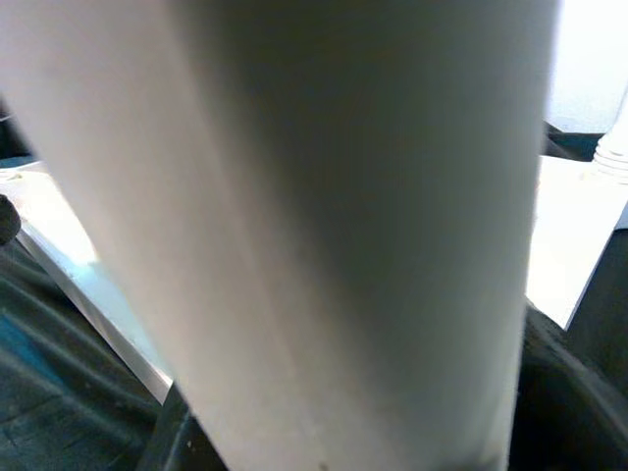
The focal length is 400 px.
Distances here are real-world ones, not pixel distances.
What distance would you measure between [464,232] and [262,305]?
2.7 cm

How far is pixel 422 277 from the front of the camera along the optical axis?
1.94 inches

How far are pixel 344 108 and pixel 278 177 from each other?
0.010m

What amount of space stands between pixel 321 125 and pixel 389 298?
0.022 metres

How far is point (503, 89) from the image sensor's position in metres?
0.047

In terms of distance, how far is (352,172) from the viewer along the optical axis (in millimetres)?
44

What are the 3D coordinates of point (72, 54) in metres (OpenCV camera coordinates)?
(-0.028, -0.020, 0.046)

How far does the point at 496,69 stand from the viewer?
45 millimetres

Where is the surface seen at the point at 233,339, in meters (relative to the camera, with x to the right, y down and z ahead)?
(-0.011, 0.015, 0.054)

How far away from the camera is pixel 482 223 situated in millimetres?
51

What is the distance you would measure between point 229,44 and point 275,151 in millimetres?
12

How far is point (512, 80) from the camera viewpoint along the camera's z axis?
0.047m

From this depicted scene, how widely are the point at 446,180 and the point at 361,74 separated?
1.6 centimetres

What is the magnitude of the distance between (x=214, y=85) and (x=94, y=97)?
1.6 cm

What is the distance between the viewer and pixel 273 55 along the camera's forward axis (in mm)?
41

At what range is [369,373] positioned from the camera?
5.2 centimetres

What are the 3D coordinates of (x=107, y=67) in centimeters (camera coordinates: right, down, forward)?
(-2.4, -1.9, 4.5)

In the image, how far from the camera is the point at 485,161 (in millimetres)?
48
